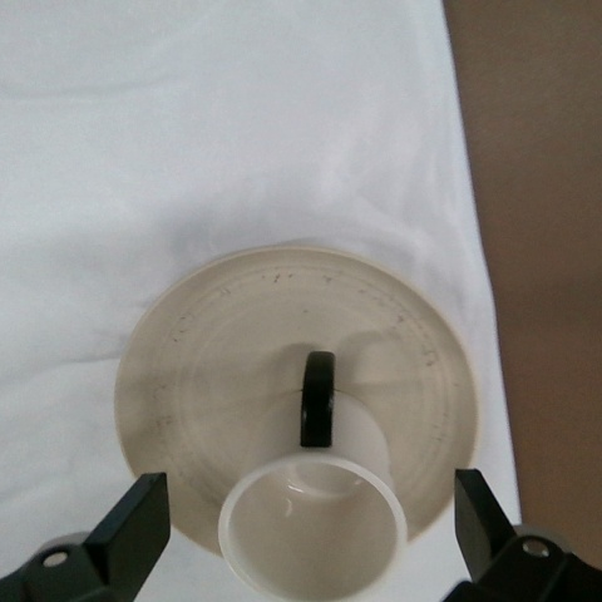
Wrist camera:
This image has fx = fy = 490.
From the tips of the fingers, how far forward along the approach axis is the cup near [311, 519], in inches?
Around 6.1 in

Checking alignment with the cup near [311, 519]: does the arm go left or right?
Left

